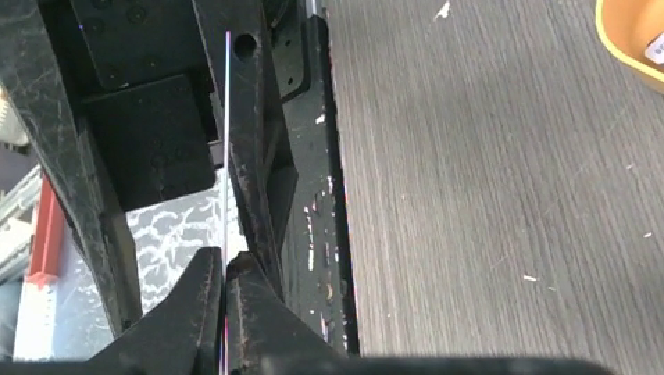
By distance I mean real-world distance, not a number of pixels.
[INFO] distance between the point at [591, 310] and the point at [552, 77]: 13 centimeters
[INFO] distant one of the point at [299, 117], the point at [567, 53]: the point at [299, 117]
[INFO] depth reading for the point at [452, 234]: 37 centimeters
[INFO] Euclidean distance the point at [191, 17] to the point at [299, 117]: 30 centimeters
[INFO] measured depth of the point at [552, 77]: 35 centimeters
[INFO] less depth (the point at [591, 310] vs the point at [191, 17]): the point at [191, 17]
[INFO] depth of the point at [589, 59]: 34 centimeters
